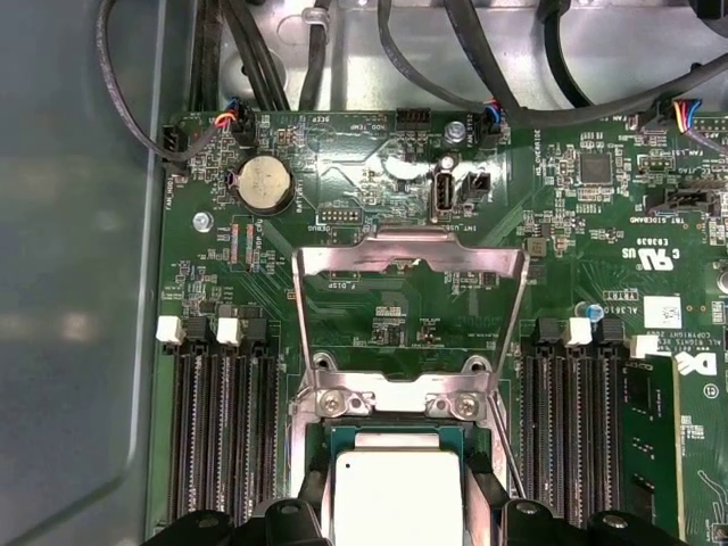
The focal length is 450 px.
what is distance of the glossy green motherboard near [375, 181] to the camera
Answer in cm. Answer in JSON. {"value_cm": 16.9}
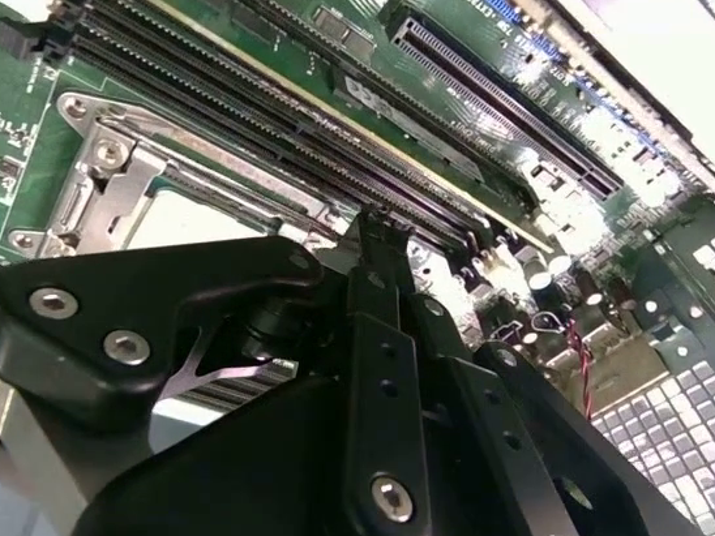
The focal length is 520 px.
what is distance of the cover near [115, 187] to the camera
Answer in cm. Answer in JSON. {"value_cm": 14.8}
